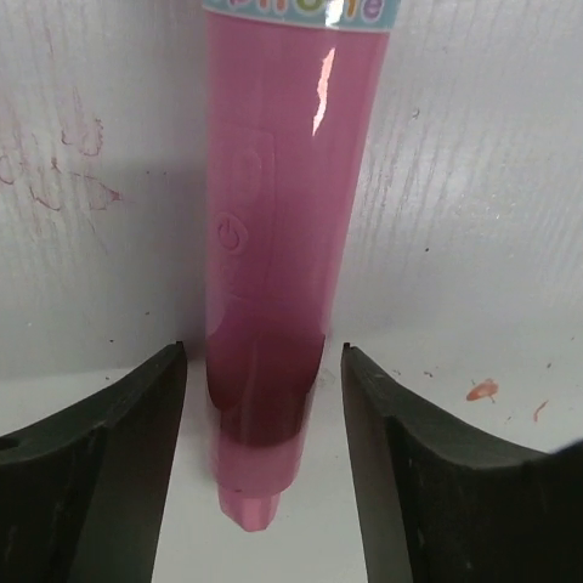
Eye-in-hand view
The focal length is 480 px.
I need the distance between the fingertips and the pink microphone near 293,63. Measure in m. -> ~0.090 m.
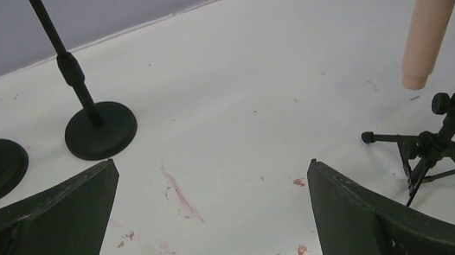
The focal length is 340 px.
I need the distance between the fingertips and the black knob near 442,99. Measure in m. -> ~0.281 m.
